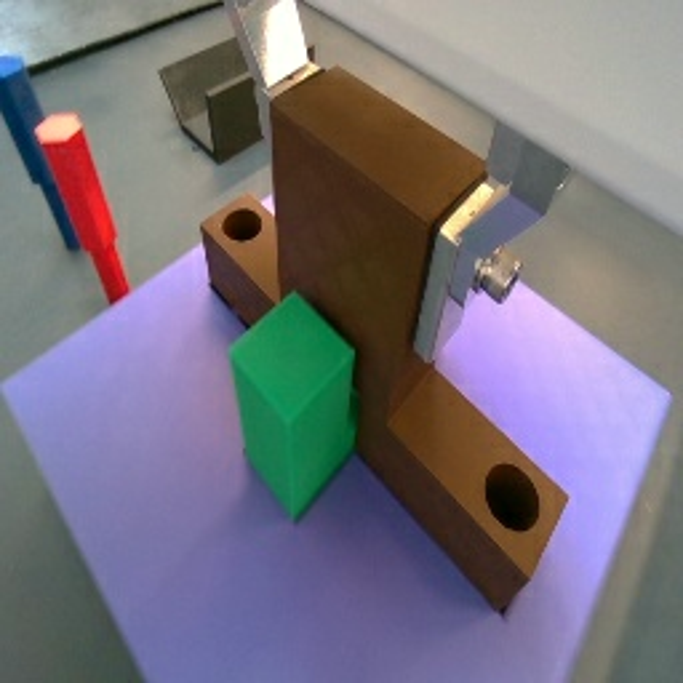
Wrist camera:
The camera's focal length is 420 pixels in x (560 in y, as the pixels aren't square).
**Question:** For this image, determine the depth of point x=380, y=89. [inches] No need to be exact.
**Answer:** 18 in

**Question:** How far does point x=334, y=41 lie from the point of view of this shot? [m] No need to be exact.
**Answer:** 0.52 m

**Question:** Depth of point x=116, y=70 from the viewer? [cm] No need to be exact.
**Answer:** 46 cm

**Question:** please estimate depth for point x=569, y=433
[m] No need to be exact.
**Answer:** 0.19 m

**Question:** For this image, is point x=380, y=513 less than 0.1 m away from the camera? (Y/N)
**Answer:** N

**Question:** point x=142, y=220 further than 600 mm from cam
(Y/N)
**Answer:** N

